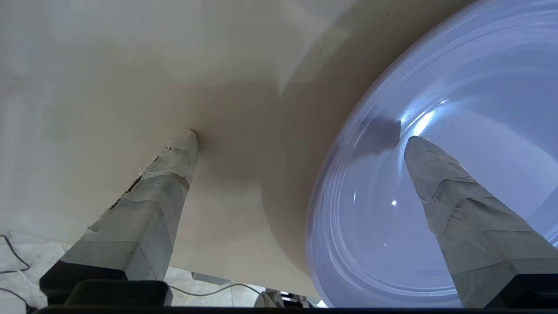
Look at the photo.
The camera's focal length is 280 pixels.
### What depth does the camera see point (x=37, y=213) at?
13.5cm

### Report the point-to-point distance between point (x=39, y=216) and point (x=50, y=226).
0.7cm

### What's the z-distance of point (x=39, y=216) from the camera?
13.6cm

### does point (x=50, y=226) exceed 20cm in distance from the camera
No

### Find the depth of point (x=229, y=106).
11.9cm

